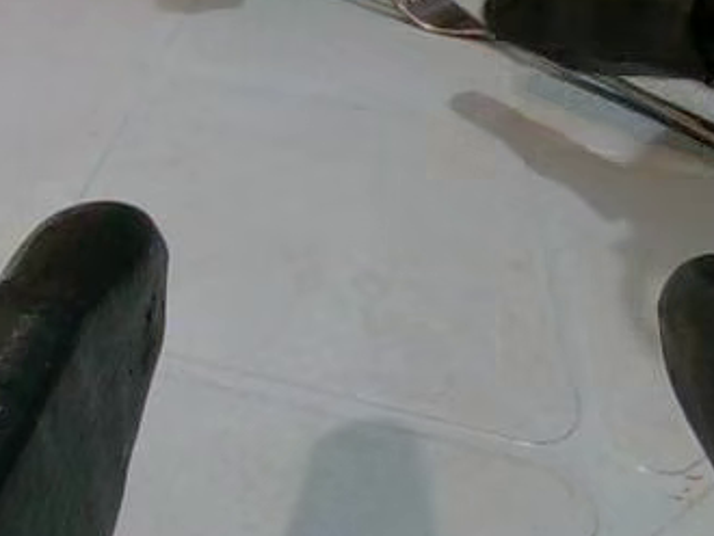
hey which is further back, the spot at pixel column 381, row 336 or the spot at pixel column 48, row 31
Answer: Between the spot at pixel column 381, row 336 and the spot at pixel column 48, row 31, the more distant from the lens is the spot at pixel column 48, row 31.
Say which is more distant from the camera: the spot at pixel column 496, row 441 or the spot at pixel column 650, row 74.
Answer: Depth comparison of the spot at pixel column 496, row 441 and the spot at pixel column 650, row 74: the farther is the spot at pixel column 650, row 74.
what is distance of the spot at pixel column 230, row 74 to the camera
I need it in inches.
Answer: From the lens, the spot at pixel column 230, row 74 is about 10.0 in away.
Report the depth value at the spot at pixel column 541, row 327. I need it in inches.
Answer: In this image, the depth of the spot at pixel column 541, row 327 is roughly 7.0 in.
